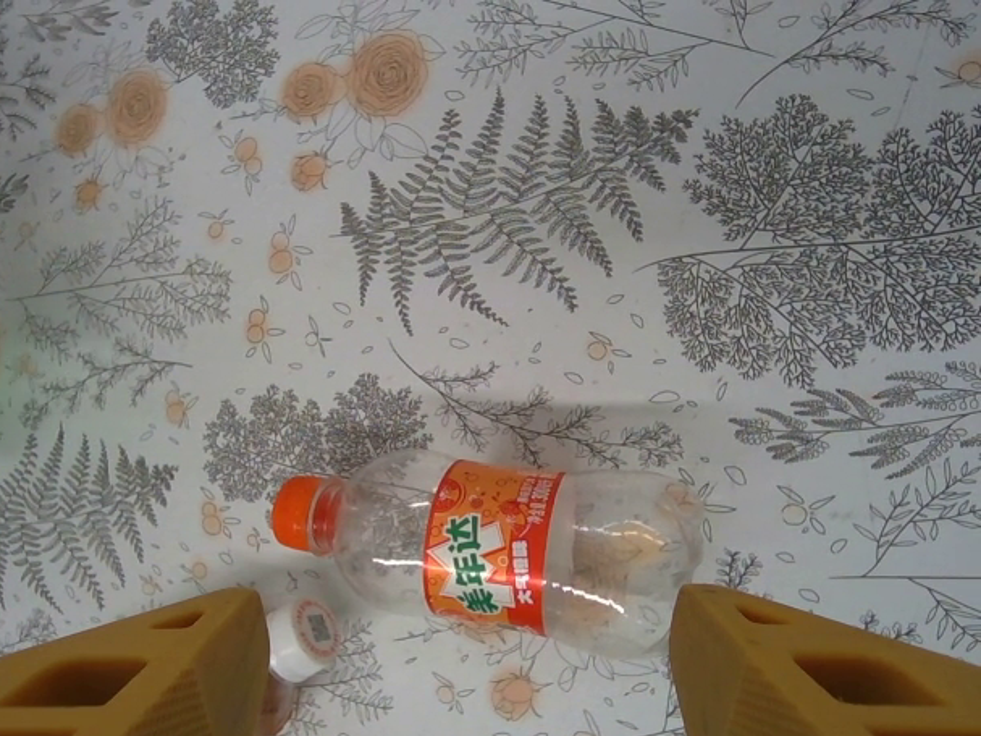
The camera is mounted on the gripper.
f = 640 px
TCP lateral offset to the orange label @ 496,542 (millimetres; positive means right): 10
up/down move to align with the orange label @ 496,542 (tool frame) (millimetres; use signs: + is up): -64
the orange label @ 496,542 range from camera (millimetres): 206
